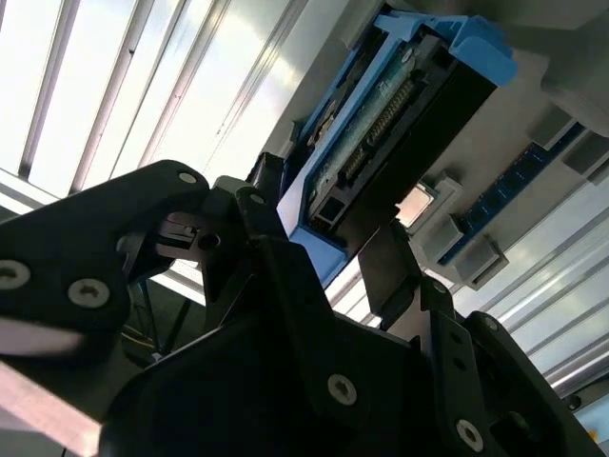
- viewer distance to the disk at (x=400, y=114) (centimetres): 11.0
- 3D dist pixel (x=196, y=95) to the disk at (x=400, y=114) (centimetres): 19.4
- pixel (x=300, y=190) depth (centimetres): 14.7
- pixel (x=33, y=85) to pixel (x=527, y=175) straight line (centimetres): 34.8
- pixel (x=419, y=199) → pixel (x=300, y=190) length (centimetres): 15.3
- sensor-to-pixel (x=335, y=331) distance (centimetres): 7.6
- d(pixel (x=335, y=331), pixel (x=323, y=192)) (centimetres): 6.1
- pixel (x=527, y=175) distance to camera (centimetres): 25.0
